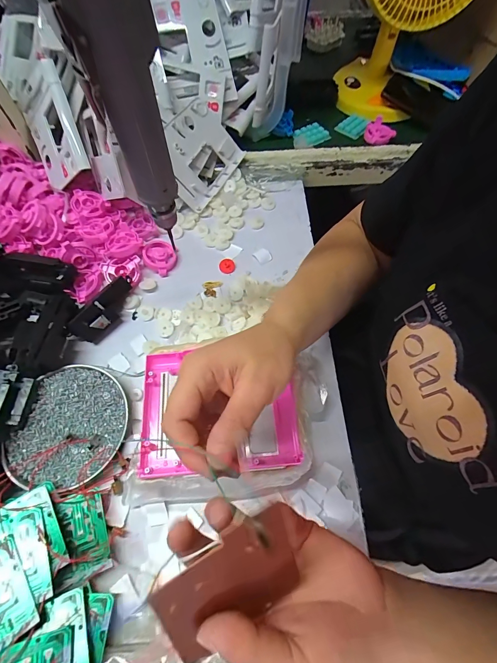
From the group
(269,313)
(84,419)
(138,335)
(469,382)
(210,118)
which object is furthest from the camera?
(210,118)

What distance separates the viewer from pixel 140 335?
42.4cm

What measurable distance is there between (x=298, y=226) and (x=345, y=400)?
0.918ft

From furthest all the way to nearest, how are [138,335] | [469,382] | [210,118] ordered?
1. [210,118]
2. [138,335]
3. [469,382]

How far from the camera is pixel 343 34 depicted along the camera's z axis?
2.423 feet

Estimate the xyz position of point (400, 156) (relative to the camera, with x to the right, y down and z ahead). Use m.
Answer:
(0.268, -0.308, 0.554)

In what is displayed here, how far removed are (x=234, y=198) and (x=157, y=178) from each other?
29.1 centimetres

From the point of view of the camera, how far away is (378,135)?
580 millimetres

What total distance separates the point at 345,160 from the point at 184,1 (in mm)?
337

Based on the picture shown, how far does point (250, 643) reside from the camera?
0.15 m

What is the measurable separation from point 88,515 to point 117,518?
0.098ft

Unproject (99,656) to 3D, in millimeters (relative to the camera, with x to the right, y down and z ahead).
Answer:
(-125, 272, 264)

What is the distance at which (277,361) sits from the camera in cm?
22.1

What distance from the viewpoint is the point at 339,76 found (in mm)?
665

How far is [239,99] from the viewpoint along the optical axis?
0.54 meters

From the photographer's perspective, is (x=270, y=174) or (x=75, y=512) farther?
(x=270, y=174)

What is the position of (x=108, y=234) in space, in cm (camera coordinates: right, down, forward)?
(-20.6, -14.3, 46.5)

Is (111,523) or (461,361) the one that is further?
(111,523)

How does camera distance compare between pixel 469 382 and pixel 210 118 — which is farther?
pixel 210 118

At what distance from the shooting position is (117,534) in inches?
12.53

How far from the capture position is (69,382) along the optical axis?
1.226ft

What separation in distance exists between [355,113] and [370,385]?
55.3 cm

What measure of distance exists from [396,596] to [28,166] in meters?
0.70
